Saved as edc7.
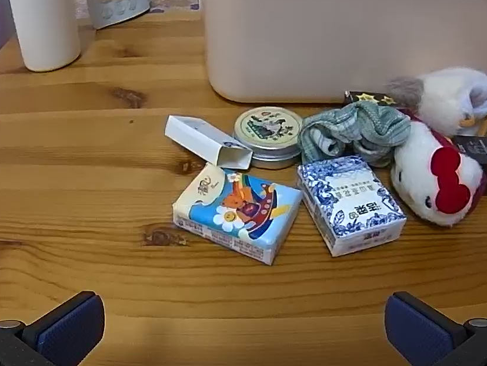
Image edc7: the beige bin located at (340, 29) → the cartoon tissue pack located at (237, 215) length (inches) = 6.4
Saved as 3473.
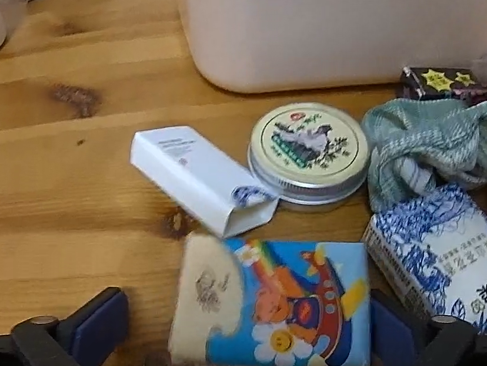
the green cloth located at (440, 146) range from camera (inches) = 5.4
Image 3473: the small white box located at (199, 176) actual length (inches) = 2.5
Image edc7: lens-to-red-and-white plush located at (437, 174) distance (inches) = 9.6
